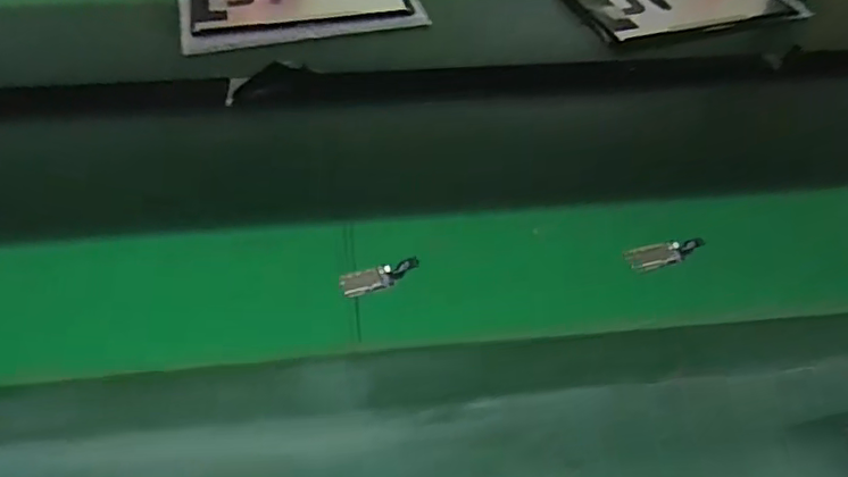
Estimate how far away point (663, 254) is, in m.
0.514
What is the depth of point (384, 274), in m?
0.486
